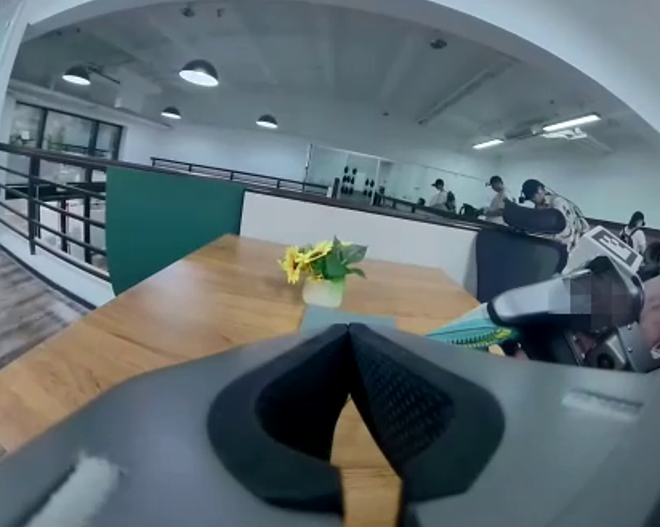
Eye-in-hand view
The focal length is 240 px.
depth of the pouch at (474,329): 17.3 centimeters
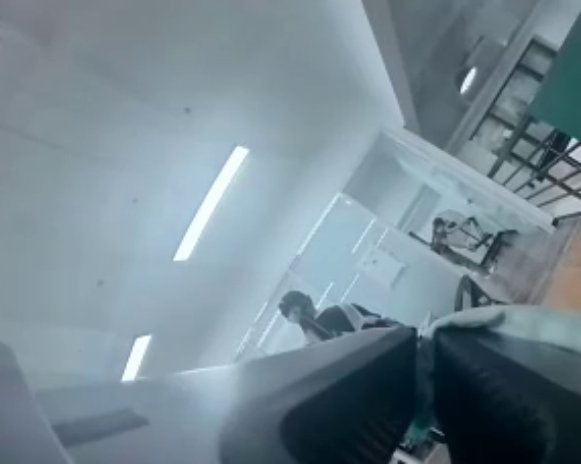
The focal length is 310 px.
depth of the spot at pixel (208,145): 324.3 centimeters
